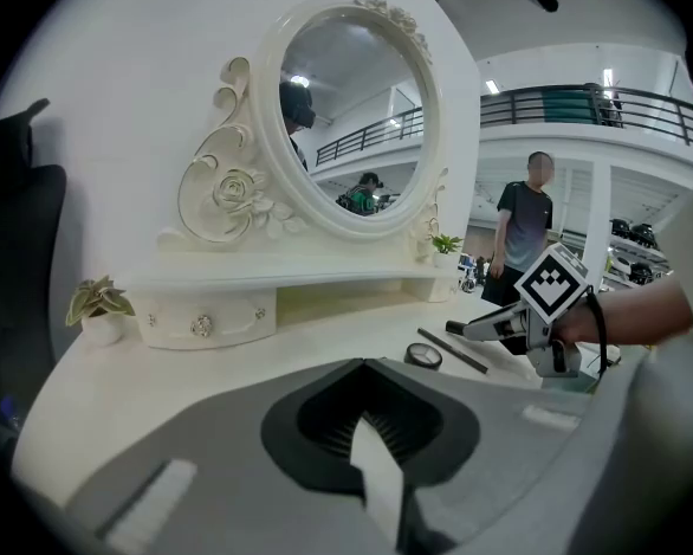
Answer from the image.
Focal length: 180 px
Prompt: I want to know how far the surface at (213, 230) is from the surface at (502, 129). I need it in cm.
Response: ~329.5 cm

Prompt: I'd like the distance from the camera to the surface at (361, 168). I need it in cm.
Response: ~379.2 cm

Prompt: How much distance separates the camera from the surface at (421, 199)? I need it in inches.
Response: ~17.7 in

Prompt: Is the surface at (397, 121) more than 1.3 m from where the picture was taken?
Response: yes

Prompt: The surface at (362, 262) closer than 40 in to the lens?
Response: yes

